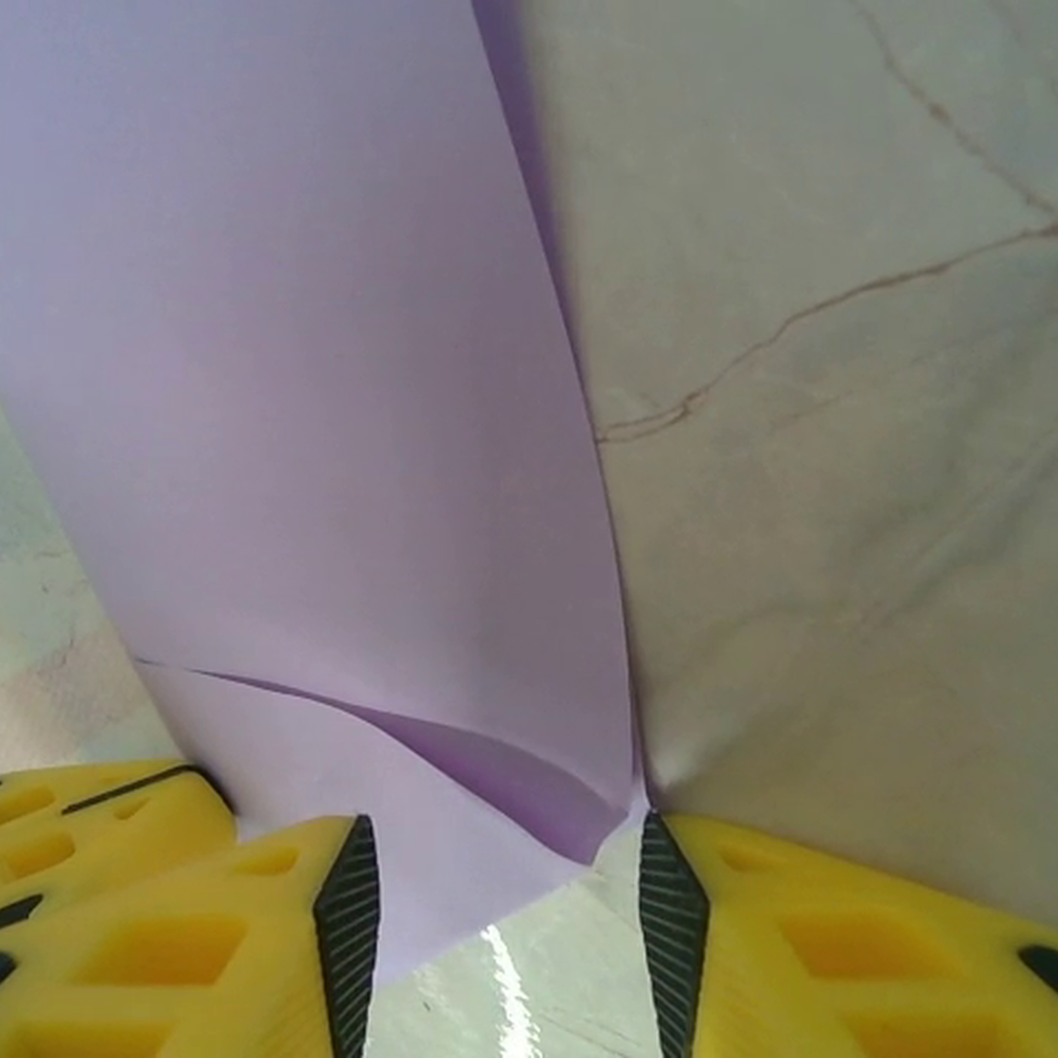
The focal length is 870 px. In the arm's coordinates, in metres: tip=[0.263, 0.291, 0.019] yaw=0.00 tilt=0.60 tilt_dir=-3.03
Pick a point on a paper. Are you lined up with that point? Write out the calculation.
Paper: pixel (228, 236)
Going straight down, the gripper lands at: (556, 799)
Error right in the picture ≈ -0.040 m
Error up in the picture ≈ 0.060 m
Picture right, in the arm's axes = (cos(yaw), sin(yaw)) = (cos(0.00), sin(0.00)) = (1.000, 0.000)
Picture up, in the arm's axes = (-sin(yaw), cos(yaw)) = (0.000, 1.000)
Move = error right × picture right + error up × picture up = -0.040 × (1.000, 0.000) + 0.060 × (0.000, 1.000) = (-0.040, 0.060) m
Goal = tip + move = (0.263, 0.291) + (-0.040, 0.060) = (0.223, 0.351) m
Length of the move = √((-0.040)² + 0.060²) = 0.072 m
Lined up (within 0.02 m)? 0.072 ≥ 0.02, so no
